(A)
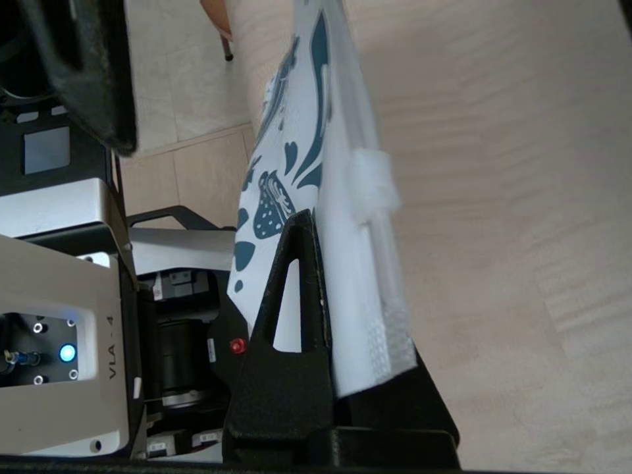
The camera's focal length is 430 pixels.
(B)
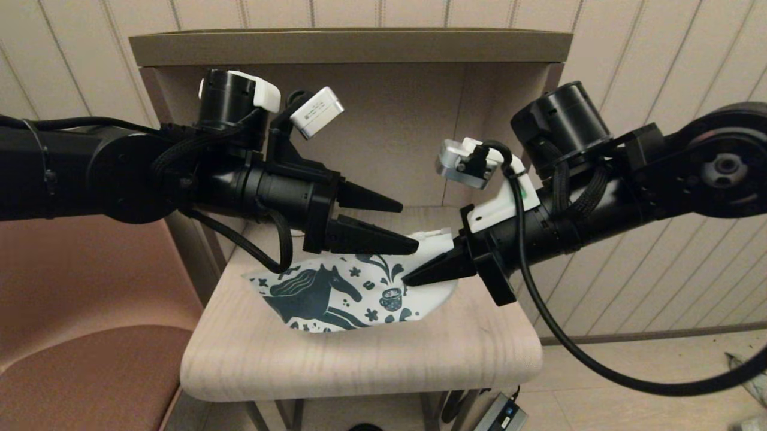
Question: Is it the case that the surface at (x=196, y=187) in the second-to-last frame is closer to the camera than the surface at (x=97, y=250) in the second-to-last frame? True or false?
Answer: False.

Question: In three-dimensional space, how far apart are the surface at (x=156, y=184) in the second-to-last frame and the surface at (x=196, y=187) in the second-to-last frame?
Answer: In the real scene, the surface at (x=156, y=184) in the second-to-last frame and the surface at (x=196, y=187) in the second-to-last frame are separated by 13.3 cm, point to point.

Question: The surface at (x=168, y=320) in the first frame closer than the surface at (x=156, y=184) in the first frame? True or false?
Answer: True.

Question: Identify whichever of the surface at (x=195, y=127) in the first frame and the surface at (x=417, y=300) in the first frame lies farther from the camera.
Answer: Between the surface at (x=195, y=127) in the first frame and the surface at (x=417, y=300) in the first frame, the more distant from the lens is the surface at (x=195, y=127) in the first frame.

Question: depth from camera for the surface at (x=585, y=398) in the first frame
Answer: The surface at (x=585, y=398) in the first frame appears at a camera distance of 21.2 cm.

